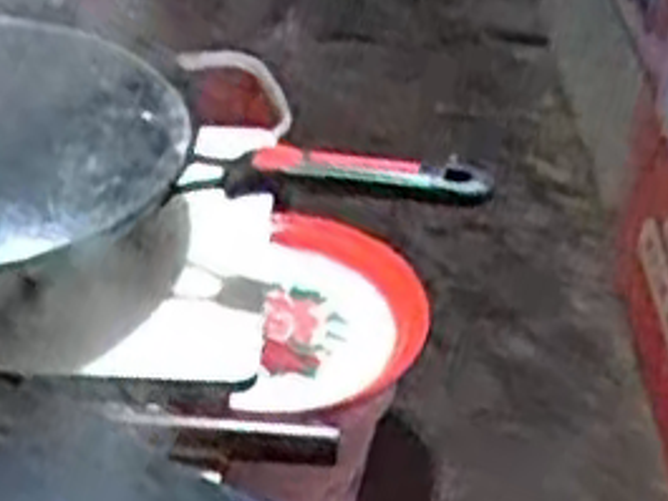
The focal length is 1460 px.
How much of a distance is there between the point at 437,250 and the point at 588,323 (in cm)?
24.5

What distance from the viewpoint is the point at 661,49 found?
209.8cm

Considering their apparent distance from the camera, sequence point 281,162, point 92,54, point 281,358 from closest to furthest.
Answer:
point 281,162, point 92,54, point 281,358

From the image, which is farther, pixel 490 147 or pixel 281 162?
pixel 490 147

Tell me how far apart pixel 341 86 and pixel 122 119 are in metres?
1.85

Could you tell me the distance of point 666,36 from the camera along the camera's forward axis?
2093 mm

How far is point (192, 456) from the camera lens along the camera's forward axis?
3.028 feet

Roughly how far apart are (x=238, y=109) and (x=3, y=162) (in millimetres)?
1295

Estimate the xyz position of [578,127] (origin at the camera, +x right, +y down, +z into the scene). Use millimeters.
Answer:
(390, -197, 2338)

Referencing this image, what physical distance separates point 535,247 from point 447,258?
0.476 feet

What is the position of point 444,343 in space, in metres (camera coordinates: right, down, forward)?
(0.152, 0.128, 2.020)

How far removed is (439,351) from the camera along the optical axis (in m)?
2.01

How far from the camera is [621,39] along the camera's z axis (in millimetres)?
2334

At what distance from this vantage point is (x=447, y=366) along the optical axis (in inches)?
78.90

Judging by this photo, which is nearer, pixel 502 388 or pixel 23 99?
pixel 23 99

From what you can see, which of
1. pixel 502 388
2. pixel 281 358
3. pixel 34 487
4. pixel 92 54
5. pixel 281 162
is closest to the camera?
pixel 34 487

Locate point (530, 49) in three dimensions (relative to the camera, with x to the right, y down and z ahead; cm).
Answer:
(35.0, -36.0, 260.2)

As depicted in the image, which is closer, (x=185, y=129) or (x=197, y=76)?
(x=185, y=129)

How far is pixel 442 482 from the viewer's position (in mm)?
1951

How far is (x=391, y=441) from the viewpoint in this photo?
6.376 ft

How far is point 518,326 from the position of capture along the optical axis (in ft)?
6.78

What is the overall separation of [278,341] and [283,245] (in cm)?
11.5

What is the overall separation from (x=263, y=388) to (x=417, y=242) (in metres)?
0.68
